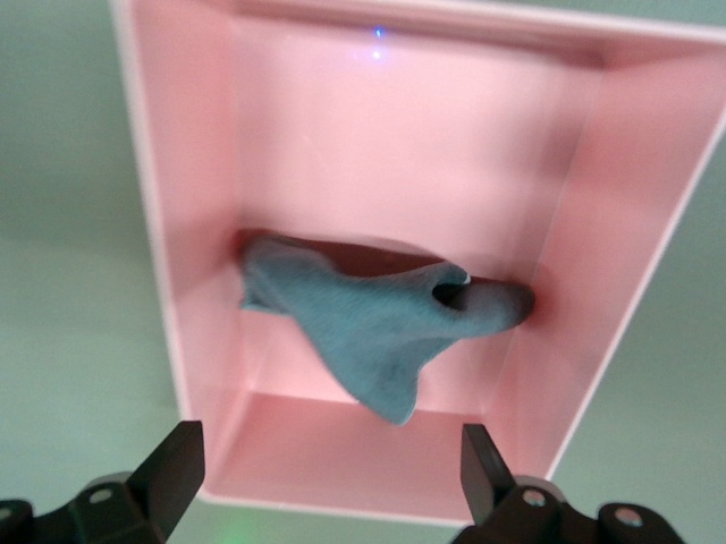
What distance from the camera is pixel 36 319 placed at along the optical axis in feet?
1.20

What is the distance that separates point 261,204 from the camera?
308mm

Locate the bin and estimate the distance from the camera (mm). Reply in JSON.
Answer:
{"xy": [194, 341], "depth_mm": 268}

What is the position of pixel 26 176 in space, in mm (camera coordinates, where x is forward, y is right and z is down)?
(305, -238, -69)

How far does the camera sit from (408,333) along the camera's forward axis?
0.961 ft

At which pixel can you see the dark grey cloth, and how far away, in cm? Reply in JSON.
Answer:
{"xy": [380, 323], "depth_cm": 28.6}

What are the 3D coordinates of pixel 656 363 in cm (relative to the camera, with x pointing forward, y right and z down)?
(36.5, 24.3, 7.5)

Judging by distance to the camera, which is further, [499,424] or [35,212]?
[499,424]

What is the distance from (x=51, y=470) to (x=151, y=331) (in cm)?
24.6

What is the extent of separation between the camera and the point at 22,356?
0.39m

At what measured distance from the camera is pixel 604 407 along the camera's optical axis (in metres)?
0.39

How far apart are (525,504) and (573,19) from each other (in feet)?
0.57

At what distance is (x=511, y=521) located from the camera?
0.10m

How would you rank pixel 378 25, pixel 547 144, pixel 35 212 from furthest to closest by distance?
pixel 35 212 > pixel 547 144 > pixel 378 25

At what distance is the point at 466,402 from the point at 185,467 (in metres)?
0.30

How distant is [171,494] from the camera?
12.5 centimetres

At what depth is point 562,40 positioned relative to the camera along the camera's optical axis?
22.6 centimetres

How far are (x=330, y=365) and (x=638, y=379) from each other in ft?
0.88
